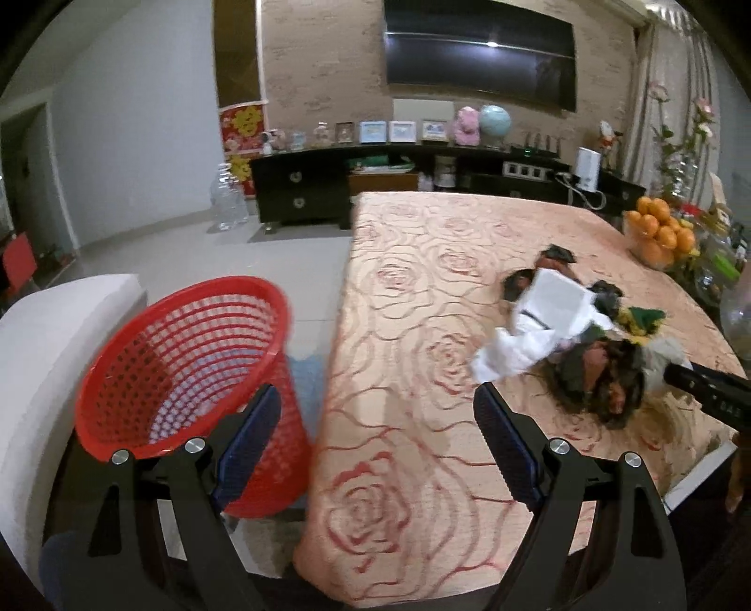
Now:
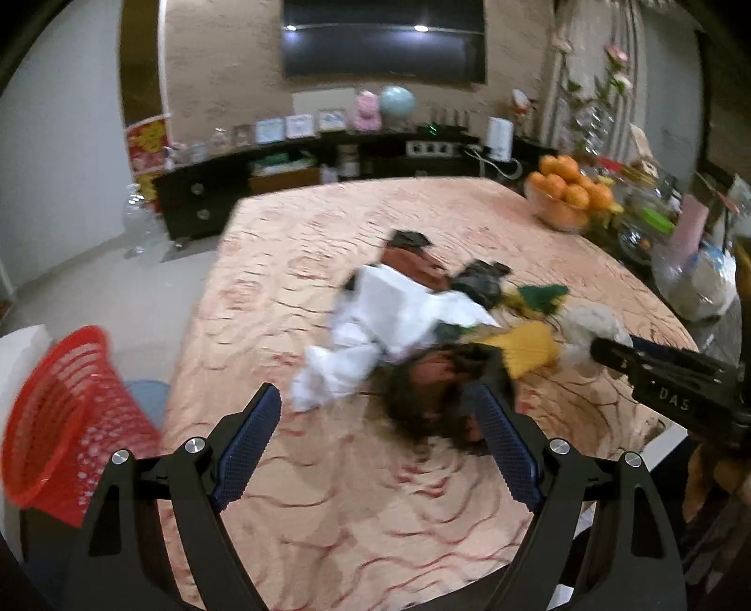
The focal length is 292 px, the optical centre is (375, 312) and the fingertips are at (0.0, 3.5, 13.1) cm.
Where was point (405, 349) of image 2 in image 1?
[569, 340]
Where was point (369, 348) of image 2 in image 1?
[553, 334]
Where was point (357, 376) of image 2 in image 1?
[540, 355]
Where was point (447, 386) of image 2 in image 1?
[603, 369]
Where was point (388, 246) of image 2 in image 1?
[542, 256]
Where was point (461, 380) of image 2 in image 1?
[612, 366]
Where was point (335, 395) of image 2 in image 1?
[513, 371]
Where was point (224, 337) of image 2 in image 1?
[391, 312]
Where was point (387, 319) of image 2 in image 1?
[565, 312]
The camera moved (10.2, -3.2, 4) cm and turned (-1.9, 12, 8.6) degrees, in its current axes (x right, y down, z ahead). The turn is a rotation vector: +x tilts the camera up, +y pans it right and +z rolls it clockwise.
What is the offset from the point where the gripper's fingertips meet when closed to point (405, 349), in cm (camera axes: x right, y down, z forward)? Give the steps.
Same point in image 1: (569, 340)
Lens distortion: too large to triangulate
Depth ≈ 20.5 cm
Right of the camera = (x - centre x) · depth / focal length = (405 - 375) · 20.5 / 292 = 2.1 cm
Down from the camera = (y - centre y) · depth / focal length = (349 - 312) · 20.5 / 292 = 2.6 cm
Offset = (right, down, depth) - fingertips = (2.1, 2.6, 20.5) - (0.0, 3.5, 13.1) = (2.1, -0.9, 7.4) cm
Between the fingers? no
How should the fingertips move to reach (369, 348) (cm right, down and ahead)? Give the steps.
Same point in image 1: (553, 334)
Lens distortion: too large to triangulate
Depth ≈ 19.1 cm
Right of the camera = (x - centre x) · depth / focal length = (369 - 375) · 19.1 / 292 = -0.4 cm
Down from the camera = (y - centre y) · depth / focal length = (348 - 312) · 19.1 / 292 = 2.4 cm
Offset = (right, down, depth) - fingertips = (-0.4, 2.4, 19.1) - (0.0, 3.5, 13.1) = (-0.4, -1.1, 6.0) cm
Between the fingers? no
